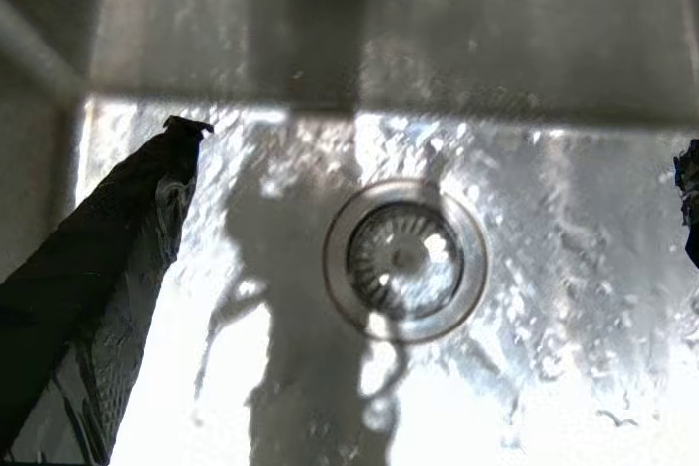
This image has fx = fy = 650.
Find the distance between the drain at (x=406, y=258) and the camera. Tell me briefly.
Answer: The camera is 45.5 centimetres from the drain at (x=406, y=258).
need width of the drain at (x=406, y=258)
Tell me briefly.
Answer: My estimate is 11.3 centimetres.
